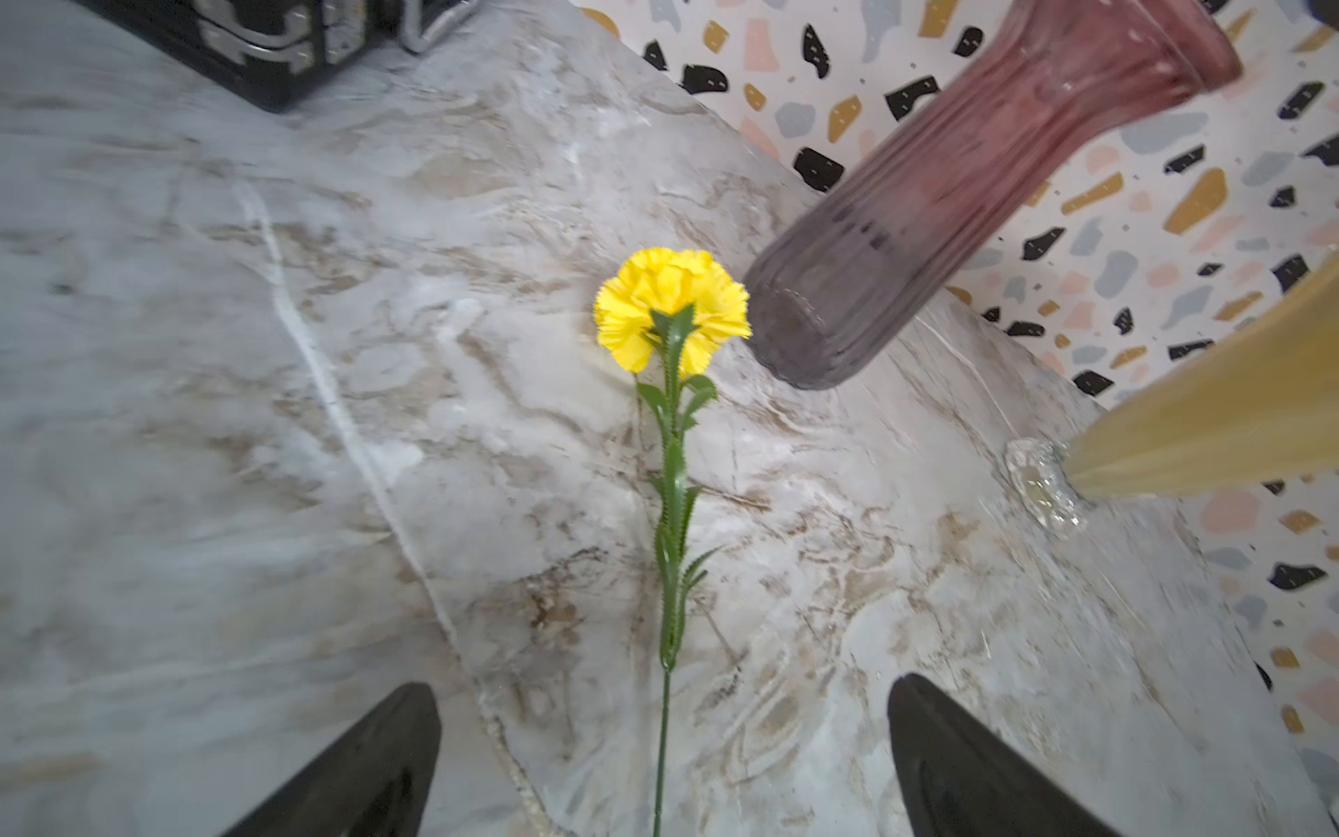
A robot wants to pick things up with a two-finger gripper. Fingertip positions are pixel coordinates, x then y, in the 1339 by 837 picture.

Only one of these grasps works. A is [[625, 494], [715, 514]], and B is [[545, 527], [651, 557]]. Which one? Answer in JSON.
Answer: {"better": "A", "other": "finger_hits_object"}

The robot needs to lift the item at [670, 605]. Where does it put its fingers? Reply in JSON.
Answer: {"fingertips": [[617, 522], [709, 557]]}

